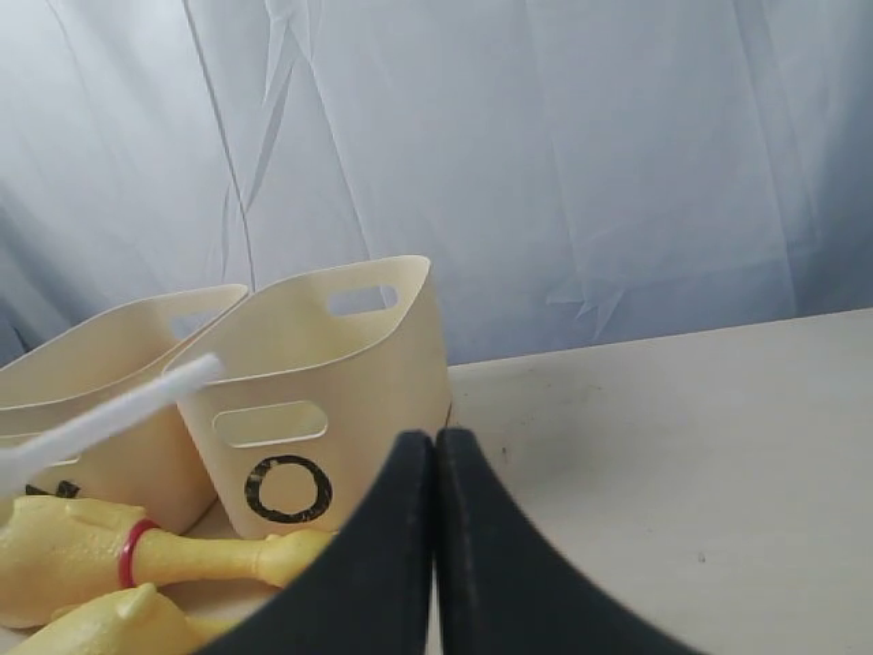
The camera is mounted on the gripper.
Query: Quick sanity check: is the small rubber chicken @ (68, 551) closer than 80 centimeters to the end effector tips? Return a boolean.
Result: true
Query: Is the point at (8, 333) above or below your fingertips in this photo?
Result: above
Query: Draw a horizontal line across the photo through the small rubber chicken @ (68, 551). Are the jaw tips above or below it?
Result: above
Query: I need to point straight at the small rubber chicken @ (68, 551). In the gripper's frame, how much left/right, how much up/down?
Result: 23.6 centimeters left, then 23.9 centimeters down
